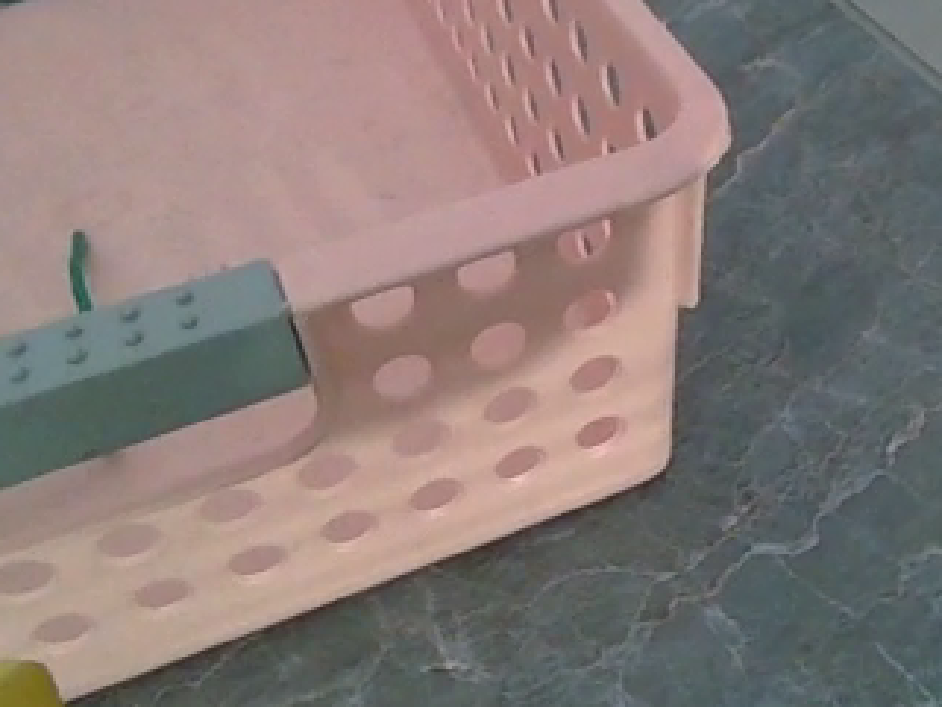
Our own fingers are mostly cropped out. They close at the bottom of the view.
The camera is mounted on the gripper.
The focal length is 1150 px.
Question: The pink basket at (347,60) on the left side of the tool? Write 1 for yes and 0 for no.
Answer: 1

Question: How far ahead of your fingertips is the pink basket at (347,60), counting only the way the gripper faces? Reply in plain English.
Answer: The axial distance from the jaws to the pink basket at (347,60) is 9.7 in.

